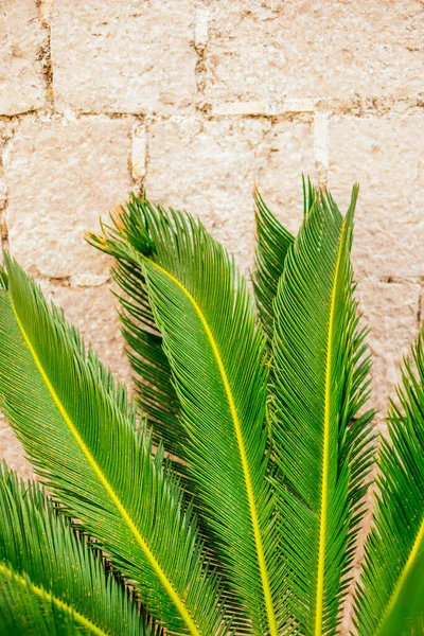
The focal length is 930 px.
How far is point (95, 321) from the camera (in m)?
1.727
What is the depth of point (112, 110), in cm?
172.2
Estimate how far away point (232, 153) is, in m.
1.706
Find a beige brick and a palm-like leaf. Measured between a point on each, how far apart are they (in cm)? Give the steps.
Beige brick: at (226, 171), depth: about 170.3 cm
Palm-like leaf: at (320, 416), depth: about 147.6 cm
Offset in the image plane: about 44.8 cm
Depth offset = 170.3 - 147.6 = 22.7 cm
Distance = sqrt(offset in the image plane^2 + depth offset^2) = sqrt(44.8^2 + 22.7^2) = 50.2 cm
